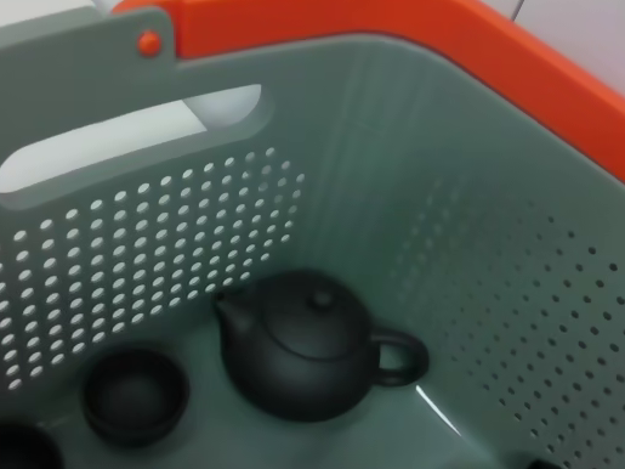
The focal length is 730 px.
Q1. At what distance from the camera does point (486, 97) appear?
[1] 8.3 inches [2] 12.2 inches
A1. [2]

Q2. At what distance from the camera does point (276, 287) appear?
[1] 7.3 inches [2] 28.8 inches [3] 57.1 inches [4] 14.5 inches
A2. [4]

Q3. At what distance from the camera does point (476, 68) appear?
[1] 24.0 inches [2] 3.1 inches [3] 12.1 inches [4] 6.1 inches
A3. [3]

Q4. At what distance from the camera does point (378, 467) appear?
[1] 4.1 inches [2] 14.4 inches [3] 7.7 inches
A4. [2]

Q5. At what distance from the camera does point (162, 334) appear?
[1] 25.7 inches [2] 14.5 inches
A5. [2]

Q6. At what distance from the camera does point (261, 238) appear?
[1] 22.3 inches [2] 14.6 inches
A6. [2]

